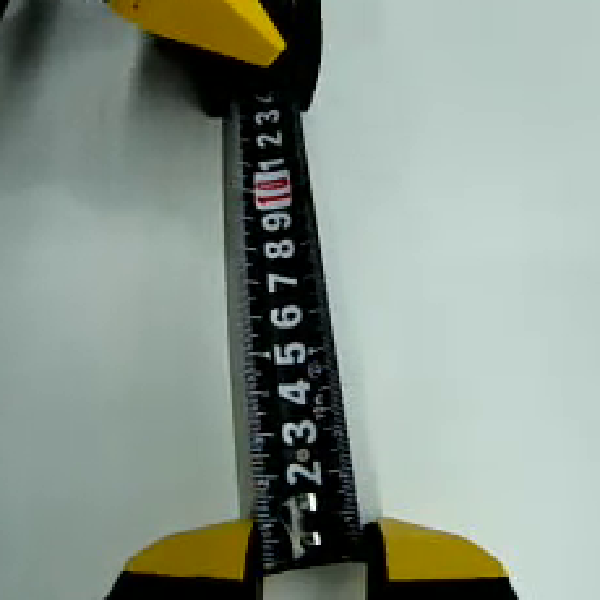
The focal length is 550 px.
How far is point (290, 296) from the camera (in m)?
0.136
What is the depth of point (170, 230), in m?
0.163
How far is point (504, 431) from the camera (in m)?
0.135
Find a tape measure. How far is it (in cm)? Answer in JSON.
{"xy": [306, 517], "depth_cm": 10.7}
